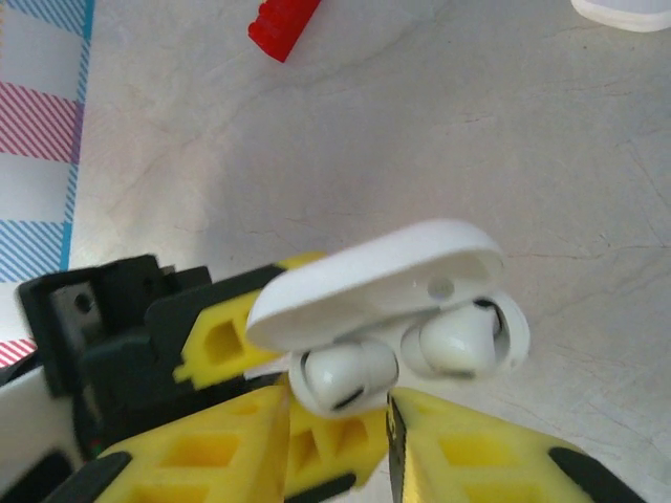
Depth of the case at (377, 267) from the viewer?
Answer:
8.3 cm
Depth of the surface at (236, 100) from the viewer?
Answer:
36.6 cm
Depth of the surface at (389, 367) from the viewer?
Answer:
10.0 cm
